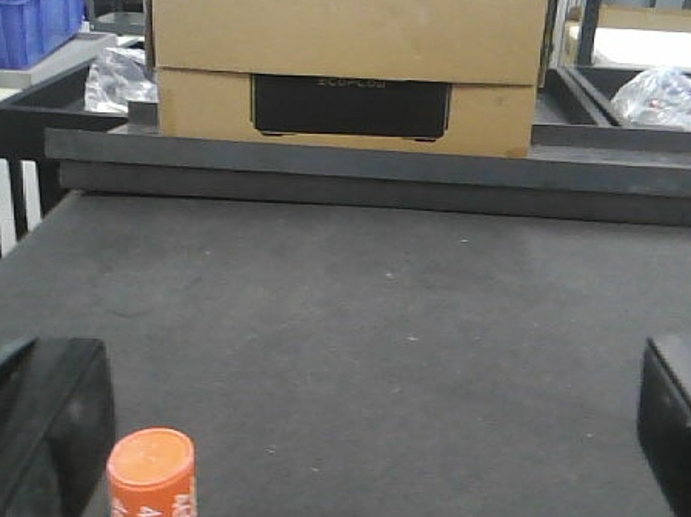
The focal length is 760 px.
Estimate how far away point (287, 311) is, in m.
0.720
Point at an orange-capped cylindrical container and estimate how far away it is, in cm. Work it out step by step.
Position in the image: (151, 463)
Opposite edges: (111, 500), (194, 496)
Size in the image = √((194 - 111)² + (500 - 496)²) = 83 px
Physical size ≈ 4.4 cm
Depth = focal length · physical size / size in the image = 760 · 4.4 / 83 = 40.3 cm
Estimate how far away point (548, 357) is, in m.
0.675
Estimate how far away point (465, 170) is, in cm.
92.7
